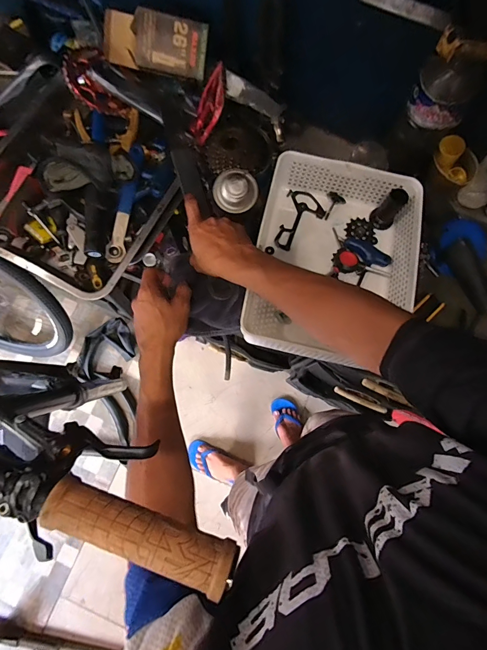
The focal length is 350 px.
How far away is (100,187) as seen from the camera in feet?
1.74

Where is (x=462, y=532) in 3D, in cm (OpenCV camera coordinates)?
(12.5, 11.9, 19.8)

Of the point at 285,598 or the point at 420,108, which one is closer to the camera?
the point at 285,598

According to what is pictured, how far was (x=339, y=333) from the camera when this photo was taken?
0.40 metres

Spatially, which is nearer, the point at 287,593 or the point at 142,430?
the point at 287,593

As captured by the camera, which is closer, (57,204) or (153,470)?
(153,470)

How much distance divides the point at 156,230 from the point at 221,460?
999 mm

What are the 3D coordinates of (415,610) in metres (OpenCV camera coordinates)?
(0.091, 0.151, 0.183)

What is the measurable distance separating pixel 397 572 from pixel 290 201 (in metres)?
0.58

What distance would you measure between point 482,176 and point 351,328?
1.422 ft

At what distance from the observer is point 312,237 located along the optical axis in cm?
62.7

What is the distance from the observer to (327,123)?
662 mm

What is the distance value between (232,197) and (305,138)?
0.31 m

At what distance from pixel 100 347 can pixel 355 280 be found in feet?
3.87

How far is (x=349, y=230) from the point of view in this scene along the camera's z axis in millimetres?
634

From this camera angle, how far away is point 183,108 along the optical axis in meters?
0.60

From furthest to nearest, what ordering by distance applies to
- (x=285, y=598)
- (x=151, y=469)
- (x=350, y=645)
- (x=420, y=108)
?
(x=420, y=108), (x=151, y=469), (x=285, y=598), (x=350, y=645)

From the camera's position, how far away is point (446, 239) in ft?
2.03

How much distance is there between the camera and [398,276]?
0.58 m

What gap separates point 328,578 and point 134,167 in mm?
589

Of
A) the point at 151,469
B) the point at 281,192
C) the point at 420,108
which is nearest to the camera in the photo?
the point at 151,469

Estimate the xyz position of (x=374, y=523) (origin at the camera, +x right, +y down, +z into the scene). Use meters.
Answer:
(0.098, 0.148, 0.259)

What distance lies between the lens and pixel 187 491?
41.6 centimetres
